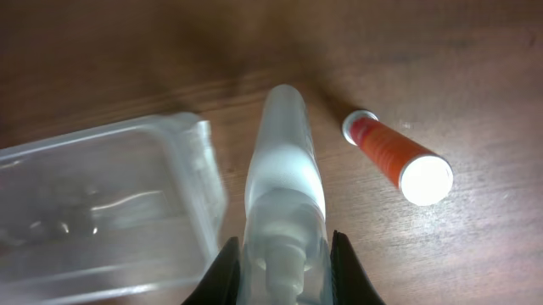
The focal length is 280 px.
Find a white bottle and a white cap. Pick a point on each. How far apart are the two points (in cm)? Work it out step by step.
White bottle: pixel (299, 253), depth ≈ 7.9 cm
White cap: pixel (427, 173), depth ≈ 13.9 cm
Offset in the image plane ≈ 7.4 cm
Depth offset = 13.9 - 7.9 = 6.0 cm
Total distance = √(offset in the image plane² + depth offset²) = √(7.4² + 6.0²) = 9.5 cm
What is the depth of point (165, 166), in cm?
29.5
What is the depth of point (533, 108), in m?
0.258
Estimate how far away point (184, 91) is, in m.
0.270
